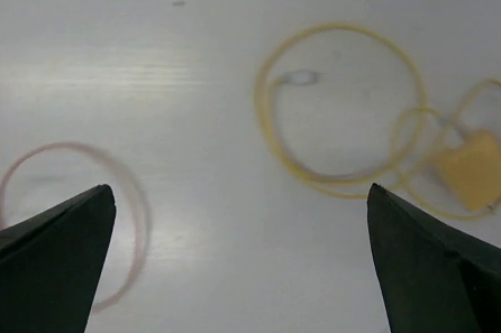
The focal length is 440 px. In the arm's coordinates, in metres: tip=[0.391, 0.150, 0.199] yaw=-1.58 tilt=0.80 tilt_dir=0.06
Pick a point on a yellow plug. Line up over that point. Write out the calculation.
Yellow plug: at (477, 173)
Where the gripper would land: (267, 148)
Gap right in the picture ≈ 0.148 m
Gap up in the picture ≈ -0.015 m
Picture right, in the arm's axes = (cos(yaw), sin(yaw)) = (cos(-1.58), sin(-1.58)) = (-0.009, -1.000)
Picture up, in the arm's axes = (-sin(yaw), cos(yaw)) = (1.000, -0.009)
Move = gap right × picture right + gap up × picture up = 0.148 × (-0.009, -1.000) + (-0.015) × (1.000, -0.009) = (-0.016, -0.148) m
Goal = tip + move = (0.391, 0.150) + (-0.016, -0.148) = (0.375, 0.002) m
Distance to move = √((-0.016)² + (-0.148)²) = 0.149 m
Lined up already (within 0.02 m)? 0.149 ≥ 0.02, so no
